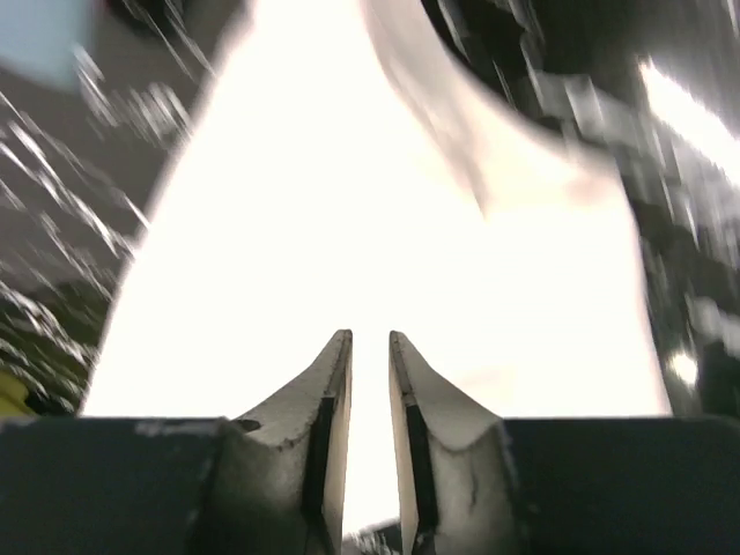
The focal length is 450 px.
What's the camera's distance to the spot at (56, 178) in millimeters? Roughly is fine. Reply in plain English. Estimated at 324 mm.
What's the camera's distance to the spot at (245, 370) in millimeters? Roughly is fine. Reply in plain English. Estimated at 384 mm.
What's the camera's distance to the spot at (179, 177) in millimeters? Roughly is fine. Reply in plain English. Estimated at 279 mm.
